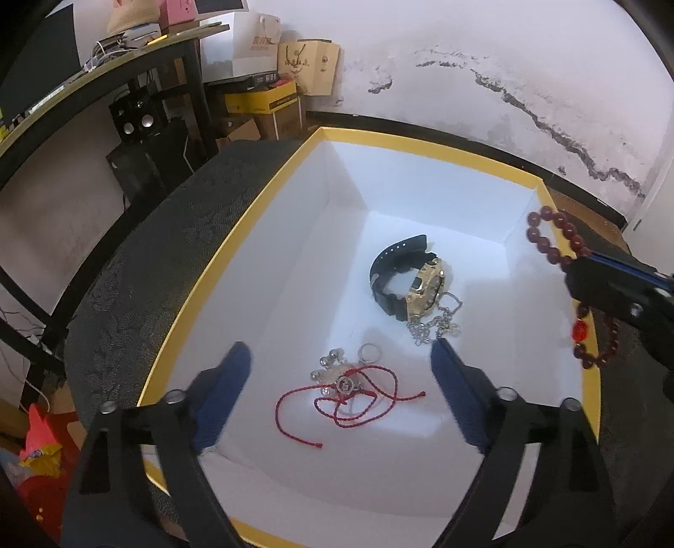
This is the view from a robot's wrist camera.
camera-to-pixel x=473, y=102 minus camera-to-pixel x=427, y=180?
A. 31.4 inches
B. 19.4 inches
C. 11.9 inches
A
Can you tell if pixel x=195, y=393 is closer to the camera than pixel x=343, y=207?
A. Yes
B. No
A
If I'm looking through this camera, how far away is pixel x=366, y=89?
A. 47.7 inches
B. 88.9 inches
A
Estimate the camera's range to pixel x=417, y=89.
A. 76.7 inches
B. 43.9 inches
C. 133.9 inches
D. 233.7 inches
B
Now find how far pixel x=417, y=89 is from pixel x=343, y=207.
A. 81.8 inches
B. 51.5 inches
B
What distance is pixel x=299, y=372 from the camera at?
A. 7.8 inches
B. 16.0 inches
A
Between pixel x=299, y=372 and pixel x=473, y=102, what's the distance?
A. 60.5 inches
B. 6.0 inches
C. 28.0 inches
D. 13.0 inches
A
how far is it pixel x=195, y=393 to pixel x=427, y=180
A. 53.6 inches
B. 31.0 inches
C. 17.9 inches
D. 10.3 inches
D
